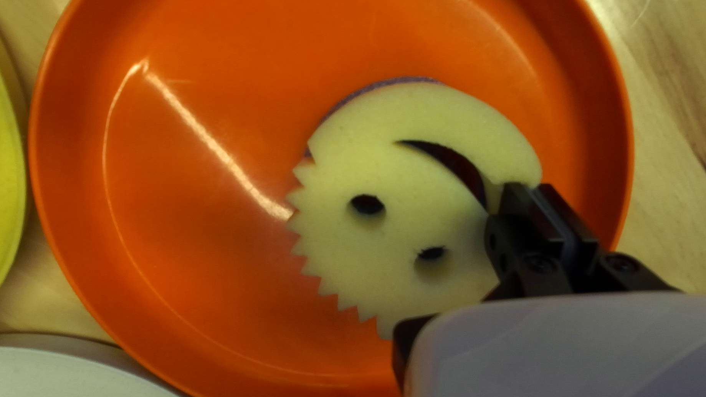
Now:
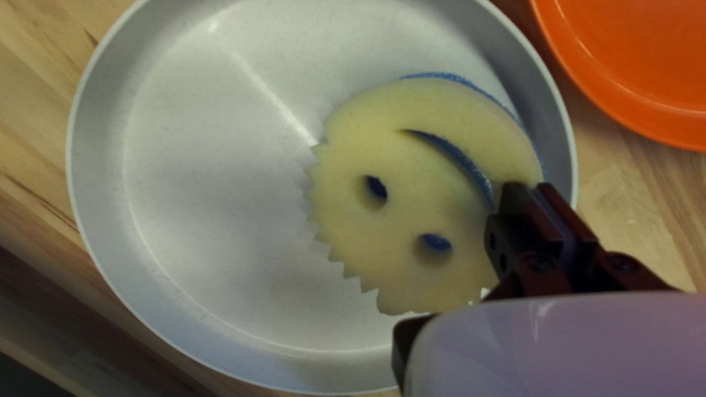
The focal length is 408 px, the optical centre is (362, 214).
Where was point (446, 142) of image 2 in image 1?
moved
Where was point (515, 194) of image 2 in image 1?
on the gripper
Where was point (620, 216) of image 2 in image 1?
out of view
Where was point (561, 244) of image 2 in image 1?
on the gripper
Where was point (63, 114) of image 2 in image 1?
out of view
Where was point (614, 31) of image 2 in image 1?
[252, 339]
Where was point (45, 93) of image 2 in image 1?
out of view
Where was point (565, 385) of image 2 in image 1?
on the gripper
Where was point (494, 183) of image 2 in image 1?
moved
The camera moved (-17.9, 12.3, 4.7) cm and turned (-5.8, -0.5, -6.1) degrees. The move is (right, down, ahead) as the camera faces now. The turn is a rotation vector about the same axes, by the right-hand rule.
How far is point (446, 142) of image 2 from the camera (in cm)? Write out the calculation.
Match in image 1: it moved, so can't triangulate
Depth by eye ~ 15.8 cm
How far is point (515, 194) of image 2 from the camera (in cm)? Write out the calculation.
Match in image 1: it moves with the camera, so can't triangulate
Depth by eye ~ 14.1 cm
